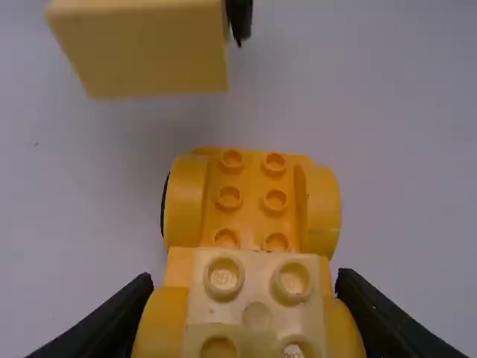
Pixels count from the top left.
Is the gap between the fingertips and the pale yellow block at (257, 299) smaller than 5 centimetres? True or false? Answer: true
